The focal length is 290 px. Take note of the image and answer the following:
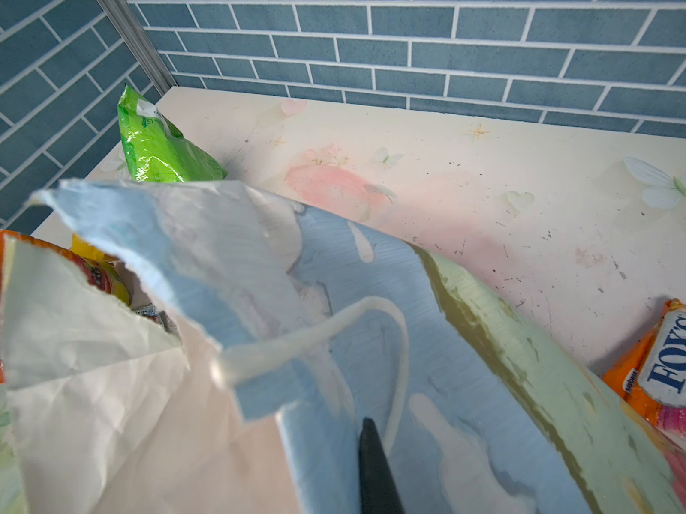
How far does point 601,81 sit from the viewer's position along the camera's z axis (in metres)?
0.391

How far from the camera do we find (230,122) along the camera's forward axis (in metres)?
0.569

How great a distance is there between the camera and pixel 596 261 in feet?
1.068

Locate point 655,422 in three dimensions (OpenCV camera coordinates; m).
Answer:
(0.257, 0.127, 0.226)

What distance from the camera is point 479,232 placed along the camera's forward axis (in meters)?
0.368

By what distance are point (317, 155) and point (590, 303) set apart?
16.18 inches

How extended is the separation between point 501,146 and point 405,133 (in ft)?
0.479

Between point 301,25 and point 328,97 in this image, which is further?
point 328,97

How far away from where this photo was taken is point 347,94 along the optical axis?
0.551 metres

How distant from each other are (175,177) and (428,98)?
409mm

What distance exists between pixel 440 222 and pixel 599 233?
0.186m

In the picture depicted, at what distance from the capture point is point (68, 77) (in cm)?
53.5

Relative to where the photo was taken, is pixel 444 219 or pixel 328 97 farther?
pixel 328 97

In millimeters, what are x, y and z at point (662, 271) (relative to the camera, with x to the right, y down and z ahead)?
(354, 15, 309)

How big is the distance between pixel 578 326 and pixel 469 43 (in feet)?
1.237

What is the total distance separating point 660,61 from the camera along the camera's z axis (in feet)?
1.160

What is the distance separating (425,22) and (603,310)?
1.358ft

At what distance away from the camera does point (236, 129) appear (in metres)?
0.556

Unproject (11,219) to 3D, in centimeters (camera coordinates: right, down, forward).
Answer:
(-55.7, -5.9, 50.4)

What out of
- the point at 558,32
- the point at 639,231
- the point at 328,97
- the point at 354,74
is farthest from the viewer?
the point at 328,97

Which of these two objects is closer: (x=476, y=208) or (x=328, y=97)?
(x=476, y=208)

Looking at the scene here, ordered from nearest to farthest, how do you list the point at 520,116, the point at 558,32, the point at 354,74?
1. the point at 558,32
2. the point at 520,116
3. the point at 354,74

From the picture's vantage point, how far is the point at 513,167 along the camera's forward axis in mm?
410
